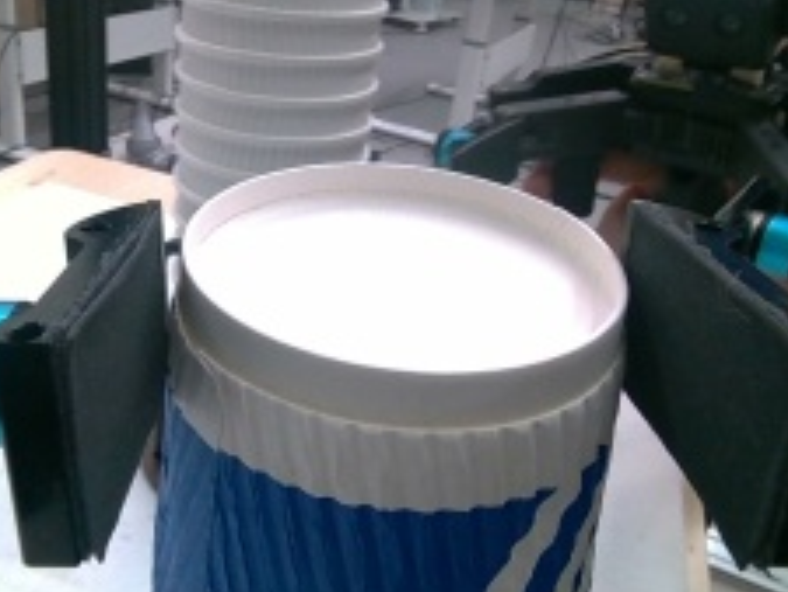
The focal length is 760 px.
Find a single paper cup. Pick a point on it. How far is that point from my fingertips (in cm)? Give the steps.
Where the fingertips would meet: pixel (390, 298), depth ≈ 11.4 cm
Single paper cup: pixel (390, 422), depth ≈ 8.0 cm
Forward = object depth − fingertip depth = 8.0 − 11.4 = -3.4 cm
Right of the fingertips ≈ -0.3 cm
Down from the fingertips ≈ 1.1 cm
Straight-line distance = √(forward² + right² + down²) = √((-3.4)² + (-0.3)² + 1.1²) = 3.6 cm
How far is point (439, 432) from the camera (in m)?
0.079
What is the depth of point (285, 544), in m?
0.085
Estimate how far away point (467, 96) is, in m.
2.806
